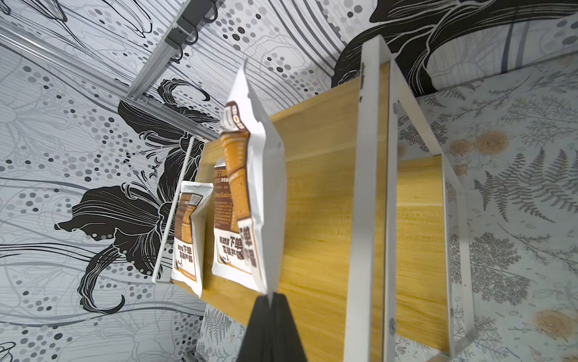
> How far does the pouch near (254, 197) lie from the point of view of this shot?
approx. 0.095m
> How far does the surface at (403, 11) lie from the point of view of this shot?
approx. 0.371m
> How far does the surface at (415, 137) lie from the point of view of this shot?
approx. 0.492m
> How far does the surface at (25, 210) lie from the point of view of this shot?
approx. 0.531m
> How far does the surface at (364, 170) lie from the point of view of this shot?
approx. 0.138m
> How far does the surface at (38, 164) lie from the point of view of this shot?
approx. 0.548m
